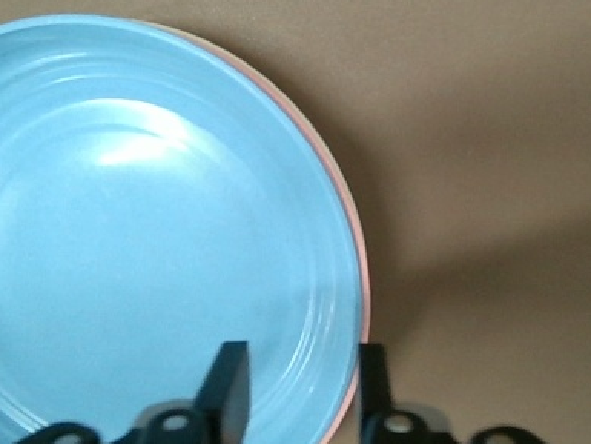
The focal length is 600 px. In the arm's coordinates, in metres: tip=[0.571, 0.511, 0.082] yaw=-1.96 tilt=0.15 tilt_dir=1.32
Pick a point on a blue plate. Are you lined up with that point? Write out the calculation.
Blue plate: pixel (89, 198)
Spot straight below the gripper: (328, 322)
Gap right in the image ≈ -0.096 m
Gap up in the image ≈ 0.037 m
Image right, in the arm's axes = (cos(yaw), sin(yaw)) = (cos(-1.96), sin(-1.96)) = (-0.379, -0.925)
Image up, in the arm's axes = (-sin(yaw), cos(yaw)) = (0.925, -0.379)
Move = gap right × image right + gap up × image up = -0.096 × (-0.379, -0.925) + 0.037 × (0.925, -0.379) = (0.071, 0.075) m
Target = tip + move = (0.571, 0.511) + (0.071, 0.075) = (0.642, 0.586) m
Length of the move = √(0.071² + 0.075²) = 0.103 m
Lined up (within 0.02 m)? 0.103 ≥ 0.02, so no
